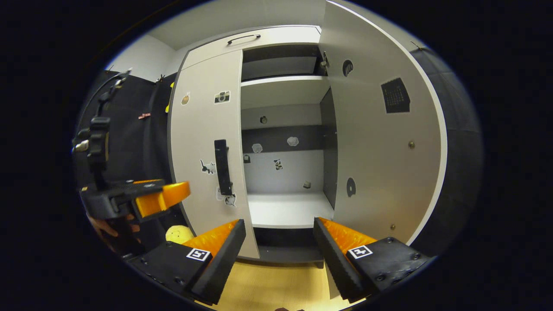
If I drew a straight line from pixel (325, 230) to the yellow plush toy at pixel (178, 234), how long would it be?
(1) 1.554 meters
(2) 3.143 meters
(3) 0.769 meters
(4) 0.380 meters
(3)
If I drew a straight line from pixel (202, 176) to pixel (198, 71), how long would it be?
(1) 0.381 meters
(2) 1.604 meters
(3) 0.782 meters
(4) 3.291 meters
(1)
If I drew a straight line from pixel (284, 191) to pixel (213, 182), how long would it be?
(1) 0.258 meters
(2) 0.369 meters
(2)
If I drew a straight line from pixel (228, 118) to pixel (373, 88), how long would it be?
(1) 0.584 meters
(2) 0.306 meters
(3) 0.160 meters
(2)
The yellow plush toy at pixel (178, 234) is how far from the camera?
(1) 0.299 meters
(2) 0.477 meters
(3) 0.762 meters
(2)
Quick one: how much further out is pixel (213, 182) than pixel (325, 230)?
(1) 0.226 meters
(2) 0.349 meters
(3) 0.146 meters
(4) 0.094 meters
(1)
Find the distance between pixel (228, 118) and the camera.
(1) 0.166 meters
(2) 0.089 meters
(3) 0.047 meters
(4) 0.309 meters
(4)
